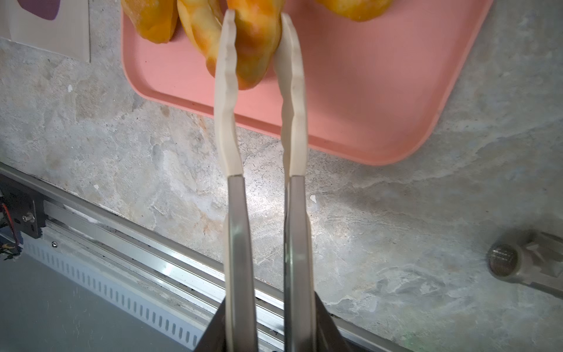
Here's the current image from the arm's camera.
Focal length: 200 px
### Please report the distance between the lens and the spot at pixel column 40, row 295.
35.2 cm.

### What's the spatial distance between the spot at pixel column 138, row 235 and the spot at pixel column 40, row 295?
29.0 cm.

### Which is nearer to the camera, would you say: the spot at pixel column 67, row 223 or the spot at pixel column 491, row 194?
The spot at pixel column 491, row 194.

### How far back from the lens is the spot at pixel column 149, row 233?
25.1 cm.

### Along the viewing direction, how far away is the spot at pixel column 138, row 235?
25.2 cm.

